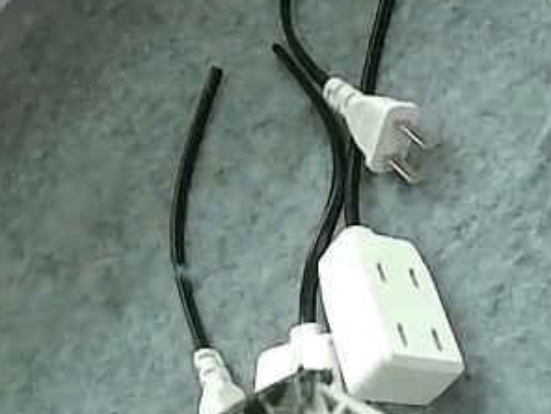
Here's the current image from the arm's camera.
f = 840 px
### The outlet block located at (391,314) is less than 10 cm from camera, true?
No.

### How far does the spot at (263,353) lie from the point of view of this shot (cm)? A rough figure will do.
Looks like 28 cm.

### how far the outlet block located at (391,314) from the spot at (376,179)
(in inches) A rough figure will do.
Just about 3 in.

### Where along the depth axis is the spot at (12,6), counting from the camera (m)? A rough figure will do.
0.46 m.

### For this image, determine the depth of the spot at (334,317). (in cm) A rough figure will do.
It's 24 cm away.

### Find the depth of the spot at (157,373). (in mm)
Around 298 mm.

